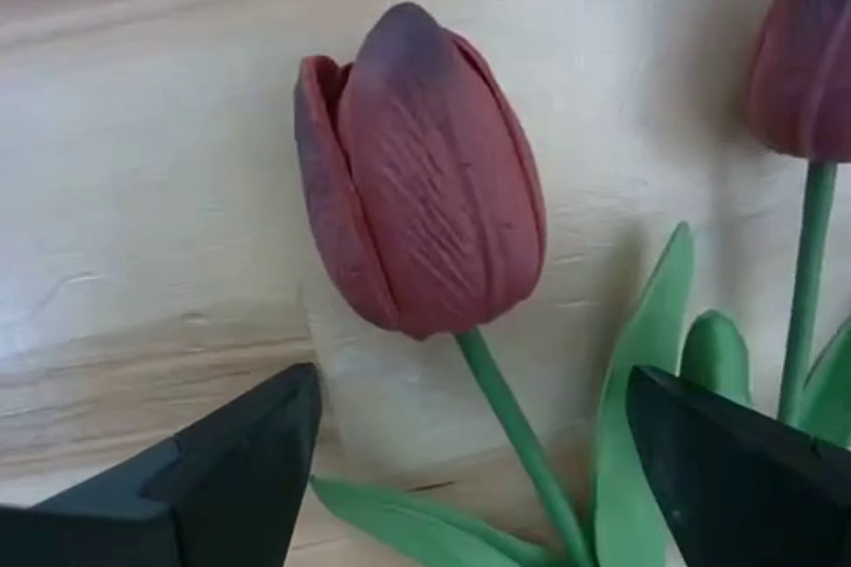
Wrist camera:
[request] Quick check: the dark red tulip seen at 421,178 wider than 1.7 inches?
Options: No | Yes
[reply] No
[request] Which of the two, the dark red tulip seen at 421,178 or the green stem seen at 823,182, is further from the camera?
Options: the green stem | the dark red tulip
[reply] the green stem
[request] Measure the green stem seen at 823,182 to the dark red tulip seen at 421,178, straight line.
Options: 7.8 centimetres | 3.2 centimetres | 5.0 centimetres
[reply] 7.8 centimetres
